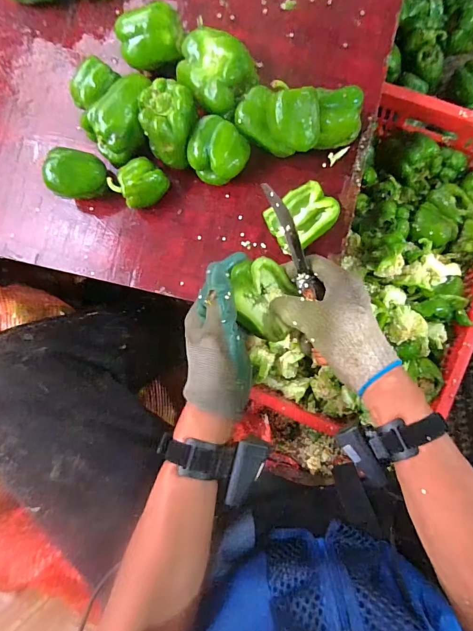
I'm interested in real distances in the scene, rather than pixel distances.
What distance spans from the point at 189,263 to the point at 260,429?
0.40m

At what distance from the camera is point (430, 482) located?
12.24 inches

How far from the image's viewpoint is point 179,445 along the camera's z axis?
0.37 m

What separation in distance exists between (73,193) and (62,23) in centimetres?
28.1

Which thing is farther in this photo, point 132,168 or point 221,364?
point 132,168

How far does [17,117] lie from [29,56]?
0.09 m

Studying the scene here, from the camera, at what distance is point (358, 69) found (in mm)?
504

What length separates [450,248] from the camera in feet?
1.85

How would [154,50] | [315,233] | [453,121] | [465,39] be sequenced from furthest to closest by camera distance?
[465,39] > [453,121] > [154,50] > [315,233]

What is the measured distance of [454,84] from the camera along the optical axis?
77.7 cm

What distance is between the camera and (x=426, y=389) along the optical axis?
512mm

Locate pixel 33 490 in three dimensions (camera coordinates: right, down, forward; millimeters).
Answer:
(-208, 184, 396)

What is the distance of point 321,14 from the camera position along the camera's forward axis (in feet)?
1.73

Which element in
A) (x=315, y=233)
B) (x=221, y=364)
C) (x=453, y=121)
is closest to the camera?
(x=221, y=364)

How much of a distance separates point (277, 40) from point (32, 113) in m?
0.36

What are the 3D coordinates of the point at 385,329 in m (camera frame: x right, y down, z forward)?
(0.216, 0.022, 0.512)

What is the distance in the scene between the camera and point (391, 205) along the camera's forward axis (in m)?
0.55

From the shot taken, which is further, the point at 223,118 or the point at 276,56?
the point at 276,56

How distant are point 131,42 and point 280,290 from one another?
0.37 m

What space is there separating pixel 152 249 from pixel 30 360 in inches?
8.10

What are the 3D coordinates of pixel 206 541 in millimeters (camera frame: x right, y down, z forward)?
(-29, 231, 367)

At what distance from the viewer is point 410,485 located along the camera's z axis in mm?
326

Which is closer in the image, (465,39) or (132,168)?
(132,168)
